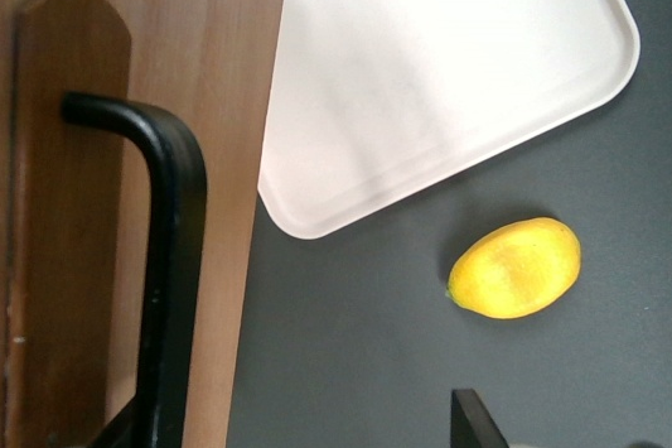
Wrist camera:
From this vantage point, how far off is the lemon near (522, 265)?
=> I'd estimate 29.4 cm.
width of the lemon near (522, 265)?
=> 5.4 cm
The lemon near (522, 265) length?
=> Around 8.3 cm long.
